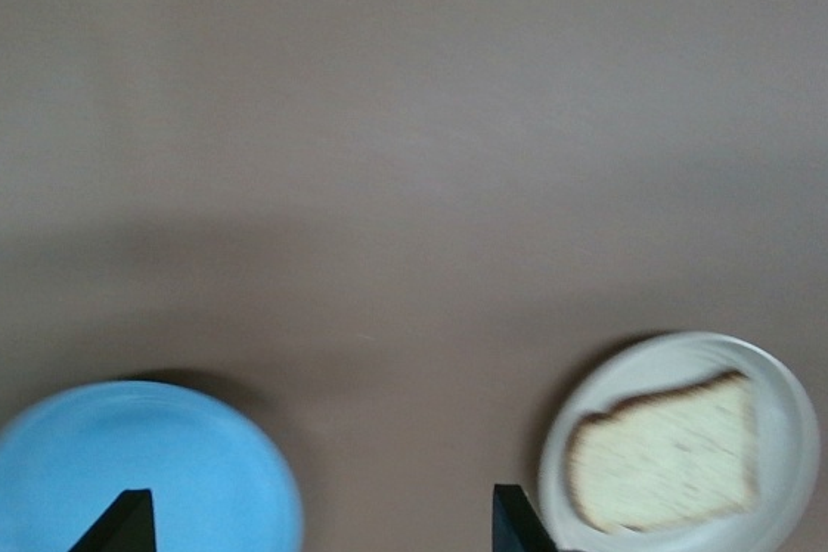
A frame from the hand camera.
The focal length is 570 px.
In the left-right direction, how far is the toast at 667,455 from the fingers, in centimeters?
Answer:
right: 22.9 cm
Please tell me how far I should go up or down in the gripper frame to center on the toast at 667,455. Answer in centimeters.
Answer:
down: 8.3 cm
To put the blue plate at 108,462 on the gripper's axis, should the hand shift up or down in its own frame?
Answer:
down
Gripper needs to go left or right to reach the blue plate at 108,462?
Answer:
left
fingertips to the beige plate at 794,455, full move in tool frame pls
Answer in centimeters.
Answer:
right: 32.5 cm, down: 8.5 cm, forward: 24.4 cm
